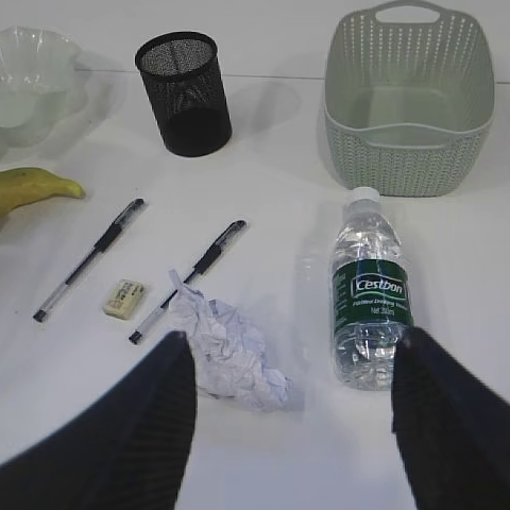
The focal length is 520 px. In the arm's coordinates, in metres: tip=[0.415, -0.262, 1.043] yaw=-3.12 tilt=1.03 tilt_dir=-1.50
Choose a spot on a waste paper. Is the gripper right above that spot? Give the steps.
Waste paper: at (231, 344)
Going straight down, the gripper lands at: (316, 506)
Error right in the picture ≈ -0.055 m
Error up in the picture ≈ 0.096 m
Picture right, in the arm's axes = (cos(yaw), sin(yaw)) = (cos(-3.12), sin(-3.12)) = (-1.000, -0.022)
Picture up, in the arm's axes = (-sin(yaw), cos(yaw)) = (0.022, -1.000)
Move = error right · picture right + error up · picture up = -0.055 · (-1.000, -0.022) + 0.096 · (0.022, -1.000) = (0.057, -0.095) m
Goal = tip + move = (0.415, -0.262) + (0.057, -0.095) = (0.472, -0.357) m
Distance to move = √(0.057² + (-0.095)²) = 0.111 m
Lined up (within 0.02 m)? 0.111 ≥ 0.02, so no
